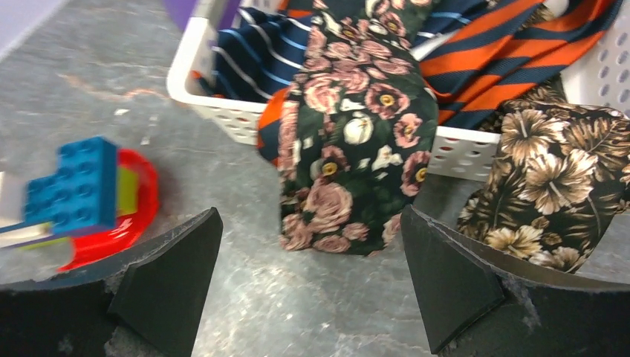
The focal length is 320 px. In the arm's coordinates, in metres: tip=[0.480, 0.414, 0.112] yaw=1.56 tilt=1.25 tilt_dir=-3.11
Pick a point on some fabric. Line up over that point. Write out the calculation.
Fabric: pixel (359, 114)
Where the gripper would land: (317, 229)
Gap right in the picture: about 0.025 m
Gap up in the picture: about 0.051 m
Picture right, in the arm's axes = (cos(yaw), sin(yaw)) = (cos(1.56), sin(1.56)) = (0.011, 1.000)
Picture up, in the arm's axes = (-sin(yaw), cos(yaw)) = (-1.000, 0.011)
Move = gap right * picture right + gap up * picture up = 0.025 * (0.011, 1.000) + 0.051 * (-1.000, 0.011) = (-0.051, 0.026) m
New position = tip + move = (0.480, 0.414) + (-0.051, 0.026) = (0.429, 0.440) m
Length of the move = sqrt((-0.051)^2 + 0.026^2) = 0.057 m
Lined up before the move (within 0.02 m)? 0.057 >= 0.02, so no
